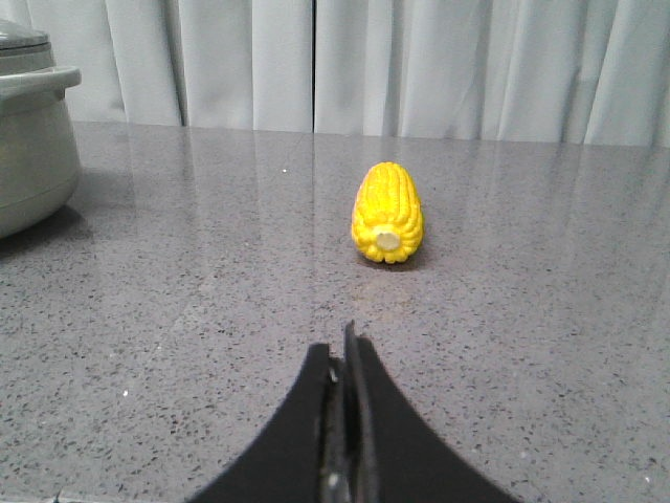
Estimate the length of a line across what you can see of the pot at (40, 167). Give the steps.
Physical size ≈ 13.8 cm
Edge pixels: (40, 31), (40, 219)
Size in pixels = 219 - 31 = 188 px
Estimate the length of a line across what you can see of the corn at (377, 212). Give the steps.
Physical size ≈ 4.8 cm
Edge pixels: (353, 212), (421, 212)
Size in pixels = 421 - 353 = 68 px
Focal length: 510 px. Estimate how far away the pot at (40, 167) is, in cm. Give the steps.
Distance from the camera = focal length × physical size / size in pixels = 510 × 13.8 / 188 = 37.4 cm
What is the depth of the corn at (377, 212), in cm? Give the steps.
Distance from the camera = focal length × physical size / size in pixels = 510 × 4.8 / 68 = 36.0 cm
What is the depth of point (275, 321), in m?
0.302
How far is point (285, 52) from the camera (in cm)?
72.0
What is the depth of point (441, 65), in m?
0.706
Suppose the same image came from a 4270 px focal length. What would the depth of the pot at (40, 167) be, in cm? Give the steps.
Distance from the camera = focal length × physical size / size in pixels = 4270 × 13.8 / 188 = 313.4 cm
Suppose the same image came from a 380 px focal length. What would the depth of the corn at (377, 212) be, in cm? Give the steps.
Distance from the camera = focal length × physical size / size in pixels = 380 × 4.8 / 68 = 26.8 cm
